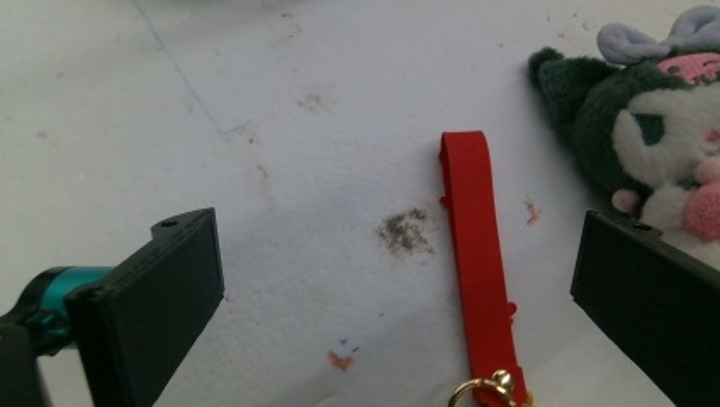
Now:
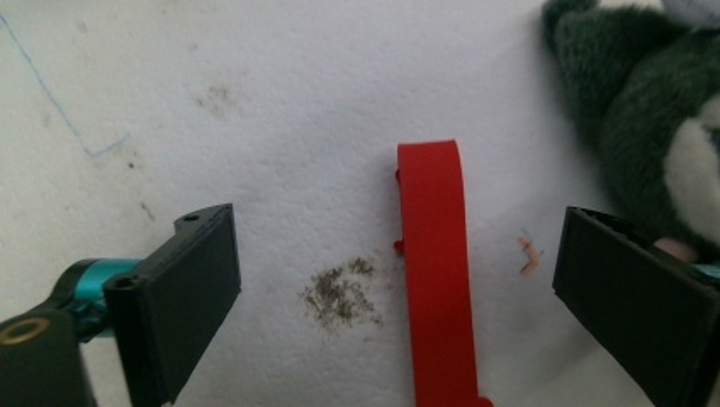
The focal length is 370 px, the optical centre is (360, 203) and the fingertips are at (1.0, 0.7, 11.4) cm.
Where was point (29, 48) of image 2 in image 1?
[180, 63]
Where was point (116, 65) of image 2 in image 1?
[240, 77]
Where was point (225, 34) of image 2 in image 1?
[317, 63]
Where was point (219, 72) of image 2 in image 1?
[314, 86]
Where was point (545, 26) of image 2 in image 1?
[531, 70]
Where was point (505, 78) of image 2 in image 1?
[507, 101]
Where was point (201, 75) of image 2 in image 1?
[301, 87]
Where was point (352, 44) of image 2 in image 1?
[404, 75]
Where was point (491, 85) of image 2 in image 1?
[498, 105]
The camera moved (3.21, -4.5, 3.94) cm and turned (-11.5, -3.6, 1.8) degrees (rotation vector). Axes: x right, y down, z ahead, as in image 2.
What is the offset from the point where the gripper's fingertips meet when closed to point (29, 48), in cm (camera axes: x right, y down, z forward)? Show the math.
Match in image 1: (180, 63)
Lens distortion: small
Corrected for the turn = (180, 63) rotated by (11.5, 3.6, -1.8) degrees = (186, -18)
Shift in x = 186 - 29 = 157 px
Pixels from centre = 186 - 360 = -174 px
Depth = (focal length * move right - pixels from centre * move ahead) / shift = (370 * 3.21 - (-174) * 3.94) / 157 = (1187.7 - (-685.56)) / 157 = 1873.26 / 157 = 11.9 cm
Right of the camera = (x - centre x) * depth / focal length = (29 - 360) * 11.9 / 370 = -10.6 cm
Down from the camera = (y - centre y) * depth / focal length = (48 - 203) * 11.9 / 370 = -5.0 cm
From the fingertips = (right, down, depth) - fingertips = (-10.6, -5.0, 11.9) - (1.0, 0.7, 11.4) = (-11.6, -5.7, 0.5) cm
Is that point where the fingertips would close? no
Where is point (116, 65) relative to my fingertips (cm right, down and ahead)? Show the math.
Match in image 1: (240, 77)
Lens distortion: small
Corrected for the turn = (240, 77) rotated by (11.5, 3.6, -1.8) degrees = (250, -6)
Shift in x = 250 - 116 = 134 px
Pixels from centre = 250 - 360 = -110 px
Depth = (focal length * move right - pixels from centre * move ahead) / shift = (370 * 3.21 - (-110) * 3.94) / 134 = (1187.7 - (-433.4)) / 134 = 1621.1 / 134 = 12.1 cm
Right of the camera = (x - centre x) * depth / focal length = (116 - 360) * 12.1 / 370 = -8.0 cm
Down from the camera = (y - centre y) * depth / focal length = (65 - 203) * 12.1 / 370 = -4.5 cm
From the fingertips = (right, down, depth) - fingertips = (-8.0, -4.5, 12.1) - (1.0, 0.7, 11.4) = (-9.0, -5.2, 0.7) cm
Is that point where the fingertips would close? no
